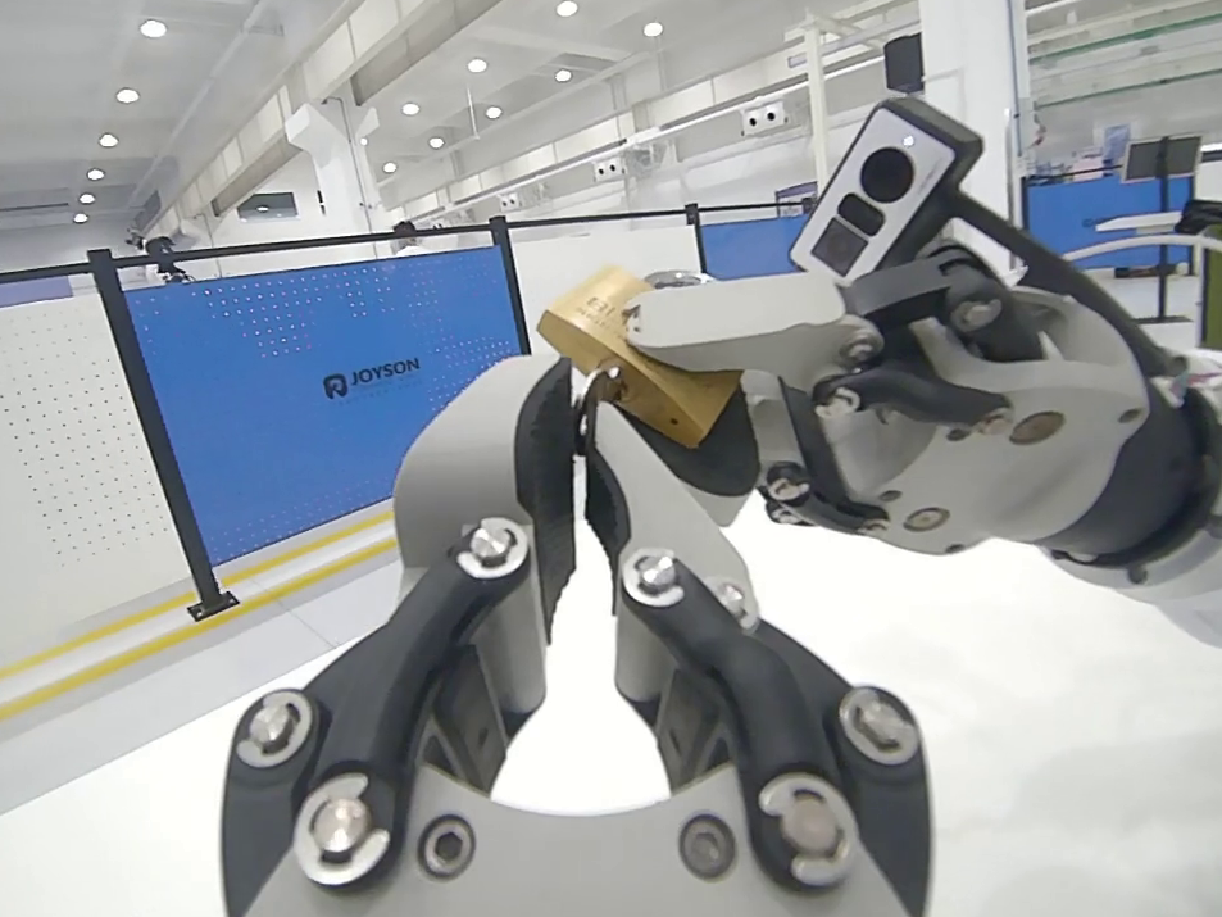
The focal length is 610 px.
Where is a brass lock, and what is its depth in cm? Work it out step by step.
Location: (590, 323)
Edge pixels: (573, 289), (718, 419)
Size in the image = √((718 - 573)² + (419 - 289)²) = 195 px
Real size ≈ 4.7 cm
Depth = focal length × real size / size in the image = 610 × 4.7 / 195 = 14.7 cm
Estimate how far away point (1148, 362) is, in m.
0.150
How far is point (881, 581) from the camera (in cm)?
49.6
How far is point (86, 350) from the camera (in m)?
1.684
